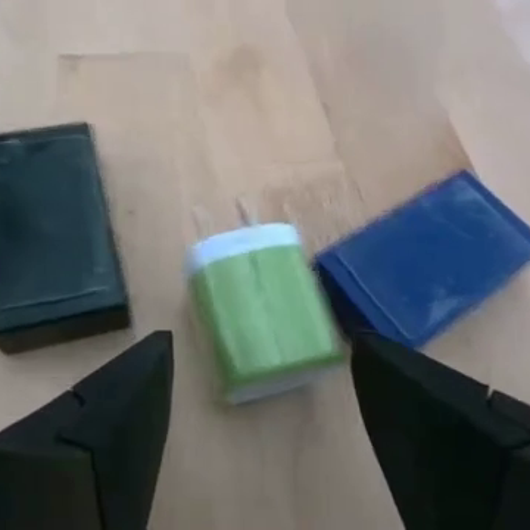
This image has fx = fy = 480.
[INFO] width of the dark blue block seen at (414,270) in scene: 3.3 cm.
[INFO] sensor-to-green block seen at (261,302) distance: 10.6 cm.
